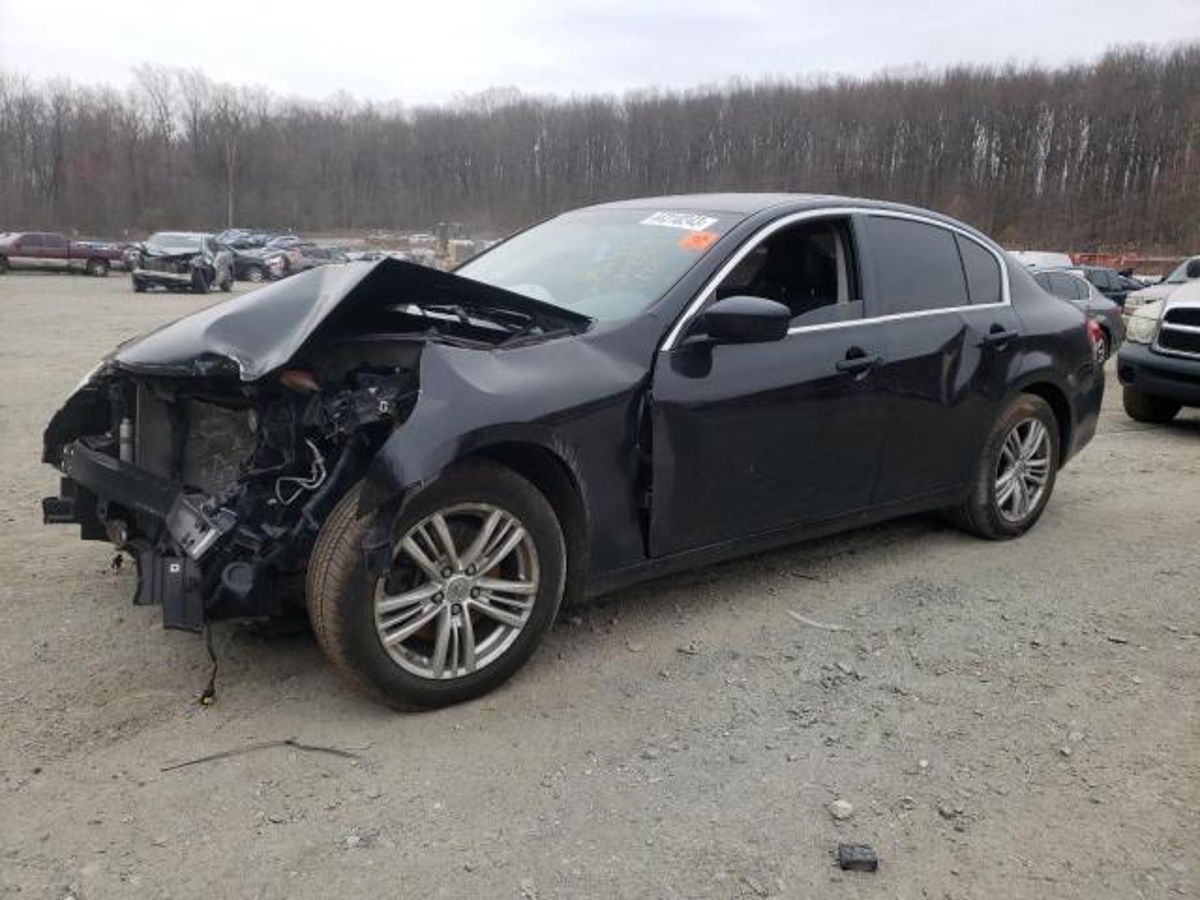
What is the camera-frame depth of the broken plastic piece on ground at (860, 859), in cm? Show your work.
Opposite edges: (836, 855), (878, 859)
Actual size parallel to the image plane ≈ 10.7 cm
Size in pixels = sqrt((878 - 836)^2 + (859 - 855)^2) = 42 px
Focal length ≈ 960 px
Depth = focal length * actual size / size in pixels = 960 * 10.7 / 42 = 244.6 cm
